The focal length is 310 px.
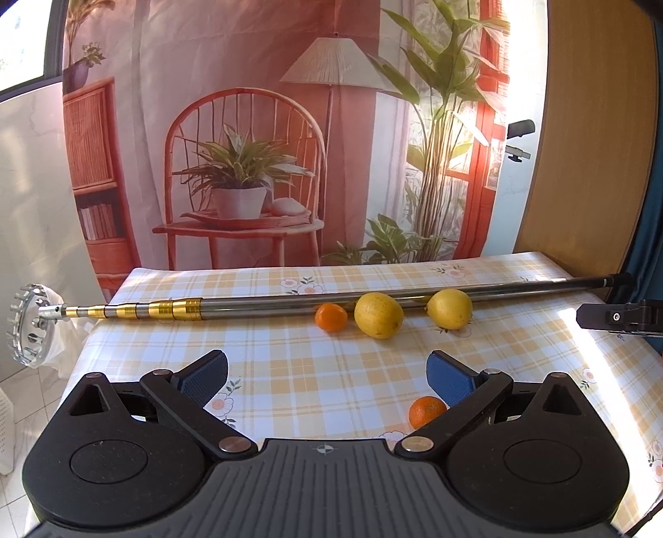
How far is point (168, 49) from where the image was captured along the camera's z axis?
50.5cm

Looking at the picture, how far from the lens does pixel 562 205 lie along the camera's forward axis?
22.75 inches

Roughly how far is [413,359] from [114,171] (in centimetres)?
81.1

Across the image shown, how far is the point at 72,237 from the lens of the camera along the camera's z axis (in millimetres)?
822

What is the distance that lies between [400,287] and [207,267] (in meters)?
0.569

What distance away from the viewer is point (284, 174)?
28.35 inches

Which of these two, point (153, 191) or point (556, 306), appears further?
point (153, 191)

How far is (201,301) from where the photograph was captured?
38.5 cm

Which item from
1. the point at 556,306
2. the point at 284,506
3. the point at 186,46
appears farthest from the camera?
the point at 186,46

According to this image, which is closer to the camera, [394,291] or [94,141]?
[394,291]

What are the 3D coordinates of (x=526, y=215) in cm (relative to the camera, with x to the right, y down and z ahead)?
(51.3, -16.4, 65.8)

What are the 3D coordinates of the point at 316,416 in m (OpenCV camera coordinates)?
(-0.008, 0.133, 0.282)

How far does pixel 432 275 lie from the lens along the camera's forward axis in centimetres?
52.5

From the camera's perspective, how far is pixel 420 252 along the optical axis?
85.6cm

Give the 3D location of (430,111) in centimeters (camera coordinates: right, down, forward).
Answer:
(25.9, -41.5, 65.3)

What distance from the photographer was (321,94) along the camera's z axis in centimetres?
62.0

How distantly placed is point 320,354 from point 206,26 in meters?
0.730

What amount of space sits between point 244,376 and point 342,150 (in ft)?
1.901

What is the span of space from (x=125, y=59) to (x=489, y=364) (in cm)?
95.7

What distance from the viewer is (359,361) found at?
0.348 metres

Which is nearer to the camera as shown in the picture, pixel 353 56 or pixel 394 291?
pixel 394 291

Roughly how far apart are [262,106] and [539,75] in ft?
2.516

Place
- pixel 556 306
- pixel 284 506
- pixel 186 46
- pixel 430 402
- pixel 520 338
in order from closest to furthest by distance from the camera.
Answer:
1. pixel 284 506
2. pixel 430 402
3. pixel 520 338
4. pixel 556 306
5. pixel 186 46
